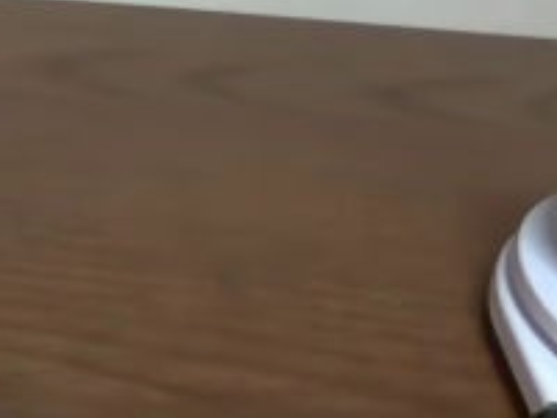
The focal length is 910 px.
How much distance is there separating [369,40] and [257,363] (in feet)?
1.027

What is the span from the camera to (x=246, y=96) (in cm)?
51.2

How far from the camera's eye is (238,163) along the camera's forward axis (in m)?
0.453

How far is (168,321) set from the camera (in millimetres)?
351

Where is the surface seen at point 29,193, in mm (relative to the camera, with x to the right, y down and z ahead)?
(-115, -7, 404)

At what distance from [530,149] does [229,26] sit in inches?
7.98

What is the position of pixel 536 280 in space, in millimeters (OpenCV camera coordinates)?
(91, 25, 348)

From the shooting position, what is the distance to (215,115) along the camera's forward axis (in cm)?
48.9

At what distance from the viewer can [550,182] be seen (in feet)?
1.590

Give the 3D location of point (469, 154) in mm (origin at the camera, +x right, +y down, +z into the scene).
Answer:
(98, -29, 496)

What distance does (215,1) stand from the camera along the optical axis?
1.995ft

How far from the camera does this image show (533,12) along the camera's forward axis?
64.3 cm

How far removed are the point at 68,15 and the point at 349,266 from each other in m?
0.277

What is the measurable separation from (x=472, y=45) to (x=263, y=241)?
0.280m

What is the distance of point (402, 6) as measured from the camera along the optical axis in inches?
24.69

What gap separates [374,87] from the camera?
54.6 cm

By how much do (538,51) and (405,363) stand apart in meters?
0.336

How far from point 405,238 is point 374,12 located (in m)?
0.251
